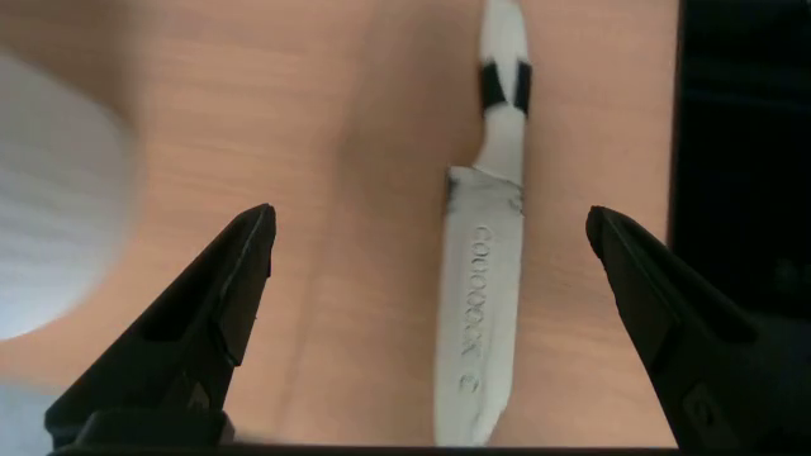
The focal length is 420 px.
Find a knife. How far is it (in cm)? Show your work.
Position in the image: (480, 291)
Endpoints: (446, 221), (522, 226)
Apparent size = √((522 − 446)² + (226 − 221)²) = 76 px
Physical size ≈ 4.6 cm
Depth = focal length × physical size ÷ apparent size = 420 × 4.6 ÷ 76 = 25.4 cm
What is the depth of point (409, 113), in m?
0.29
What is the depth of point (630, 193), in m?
0.27
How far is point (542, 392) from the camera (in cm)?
23.9
